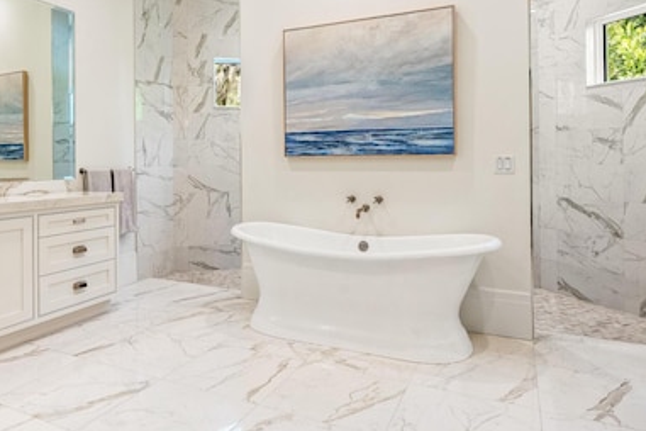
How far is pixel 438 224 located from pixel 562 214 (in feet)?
4.96

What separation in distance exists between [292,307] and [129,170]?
6.21 feet

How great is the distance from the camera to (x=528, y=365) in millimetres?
2756

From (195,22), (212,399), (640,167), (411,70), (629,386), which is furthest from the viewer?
(195,22)

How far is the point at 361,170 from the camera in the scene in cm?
330

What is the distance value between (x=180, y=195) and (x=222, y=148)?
25.8 inches

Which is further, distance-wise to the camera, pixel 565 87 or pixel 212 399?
pixel 565 87

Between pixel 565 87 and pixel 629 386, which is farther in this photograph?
pixel 565 87

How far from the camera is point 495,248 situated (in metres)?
2.70

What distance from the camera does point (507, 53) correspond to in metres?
2.94

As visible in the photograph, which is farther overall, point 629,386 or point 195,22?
point 195,22

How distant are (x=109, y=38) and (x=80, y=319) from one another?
2284 millimetres

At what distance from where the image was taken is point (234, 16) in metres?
4.63

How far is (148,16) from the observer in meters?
4.02

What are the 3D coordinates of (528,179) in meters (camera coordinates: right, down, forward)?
(1.16, -0.24, 3.00)

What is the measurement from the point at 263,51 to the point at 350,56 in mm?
684

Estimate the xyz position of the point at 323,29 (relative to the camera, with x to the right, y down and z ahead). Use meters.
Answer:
(-0.01, -1.30, 3.22)

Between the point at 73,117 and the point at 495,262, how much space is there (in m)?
3.11

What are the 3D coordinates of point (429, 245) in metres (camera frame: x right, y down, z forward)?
(0.62, 0.16, 3.09)

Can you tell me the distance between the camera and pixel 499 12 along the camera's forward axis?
2.92 metres

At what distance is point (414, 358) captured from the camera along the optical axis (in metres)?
2.74

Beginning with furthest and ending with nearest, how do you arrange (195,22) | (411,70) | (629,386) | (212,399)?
1. (195,22)
2. (411,70)
3. (629,386)
4. (212,399)

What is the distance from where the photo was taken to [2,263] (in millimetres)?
2416
